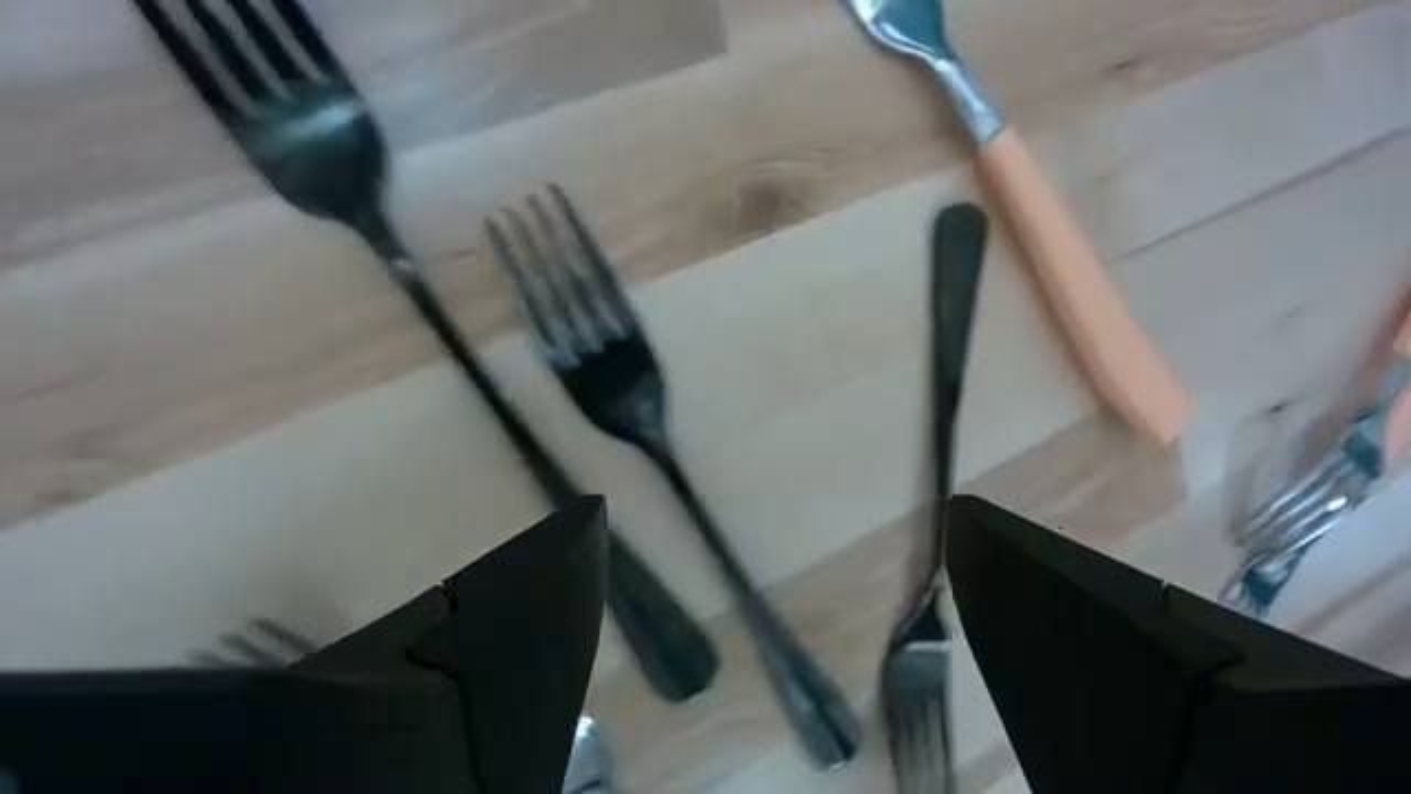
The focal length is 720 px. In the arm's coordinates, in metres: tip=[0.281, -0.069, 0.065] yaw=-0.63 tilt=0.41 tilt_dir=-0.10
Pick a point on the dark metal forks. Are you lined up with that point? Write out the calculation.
Dark metal forks: at (629, 409)
Spot straight below the gripper: (653, 443)
Gap right in the image ≈ -0.006 m
Gap up in the image ≈ 0.009 m
Image right, in the arm's axes = (cos(yaw), sin(yaw)) = (cos(-0.63), sin(-0.63)) = (0.808, -0.589)
Image up, in the arm's axes = (-sin(yaw), cos(yaw)) = (0.589, 0.808)
Move = gap right × image right + gap up × image up = -0.006 × (0.808, -0.589) + 0.009 × (0.589, 0.808) = (0.000, 0.011) m
Goal = tip + move = (0.281, -0.069) + (0.000, 0.011) = (0.281, -0.058) m
Distance to move = √(0.000² + 0.011²) = 0.011 m
Lined up (within 0.02 m)? 0.011 < 0.02, so yes
